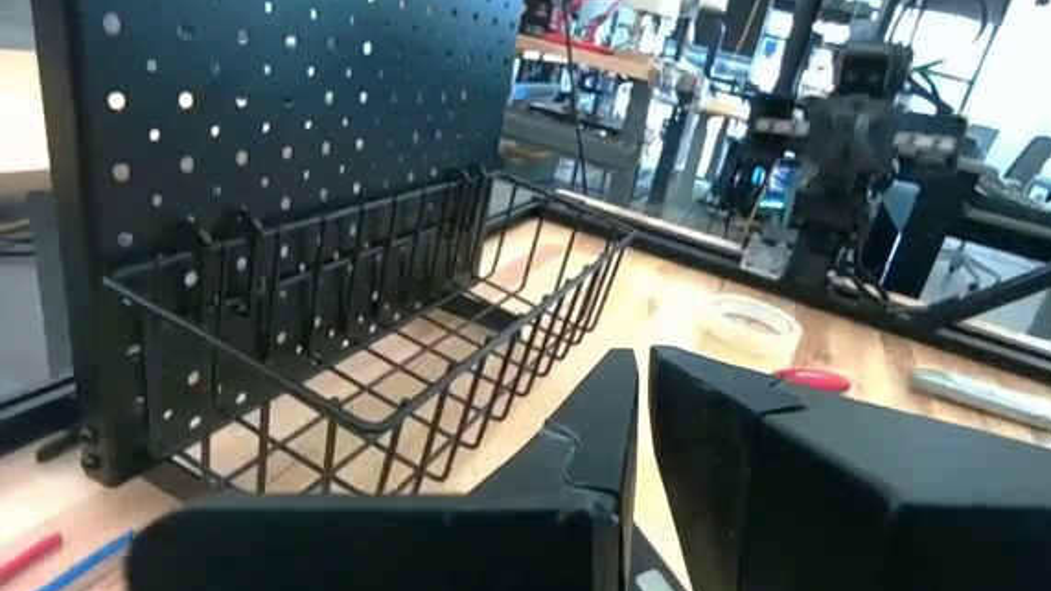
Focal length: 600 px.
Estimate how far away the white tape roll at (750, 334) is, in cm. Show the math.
Actual span: about 9.5 cm
Opposite edges: (701, 318), (795, 349)
Apparent span = sqrt((795 - 701)^2 + (349 - 318)^2) = 99 px
Depth = focal length * actual span / apparent span = 600 * 9.5 / 99 = 57.6 cm
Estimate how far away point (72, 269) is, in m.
0.226
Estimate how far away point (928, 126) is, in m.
0.525
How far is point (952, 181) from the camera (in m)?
1.132
